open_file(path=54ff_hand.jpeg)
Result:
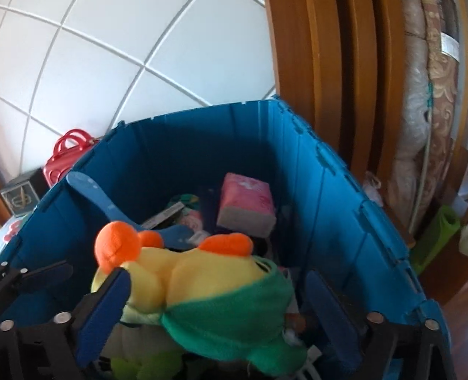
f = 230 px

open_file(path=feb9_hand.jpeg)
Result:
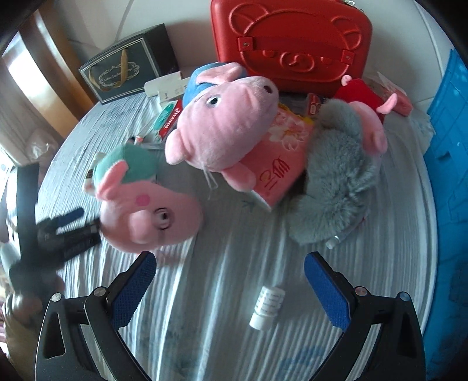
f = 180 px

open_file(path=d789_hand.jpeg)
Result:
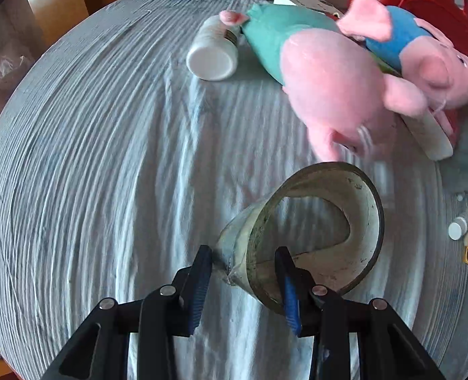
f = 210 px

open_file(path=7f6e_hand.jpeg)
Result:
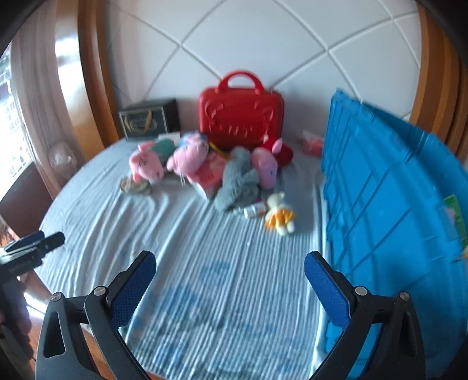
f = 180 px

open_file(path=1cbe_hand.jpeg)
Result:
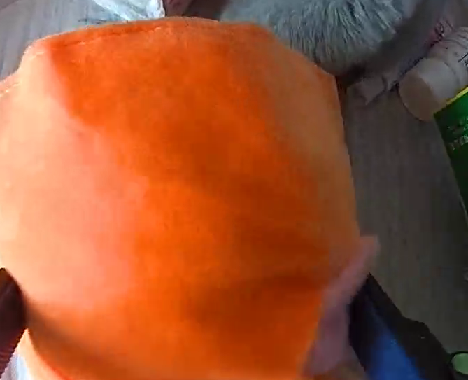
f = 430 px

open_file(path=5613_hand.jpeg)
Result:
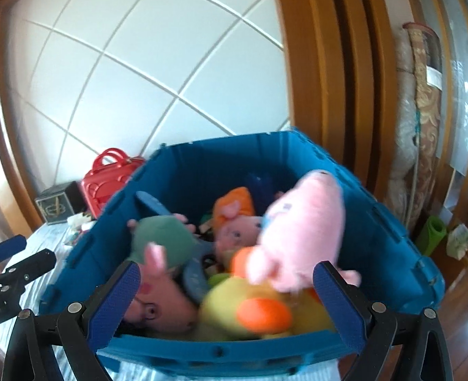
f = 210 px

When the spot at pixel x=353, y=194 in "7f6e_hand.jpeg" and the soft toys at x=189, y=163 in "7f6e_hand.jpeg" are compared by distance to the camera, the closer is the spot at pixel x=353, y=194 in "7f6e_hand.jpeg".
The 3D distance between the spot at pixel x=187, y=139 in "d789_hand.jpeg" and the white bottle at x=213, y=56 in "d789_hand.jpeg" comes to 0.077 m.
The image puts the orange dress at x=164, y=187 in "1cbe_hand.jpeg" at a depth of 0.084 m.
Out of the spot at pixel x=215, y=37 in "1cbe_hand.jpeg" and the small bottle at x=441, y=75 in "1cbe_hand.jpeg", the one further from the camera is the small bottle at x=441, y=75 in "1cbe_hand.jpeg".
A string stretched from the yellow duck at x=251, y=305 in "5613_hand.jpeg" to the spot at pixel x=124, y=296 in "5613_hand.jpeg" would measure 0.115 m.
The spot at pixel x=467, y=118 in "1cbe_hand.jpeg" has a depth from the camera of 0.131 m.
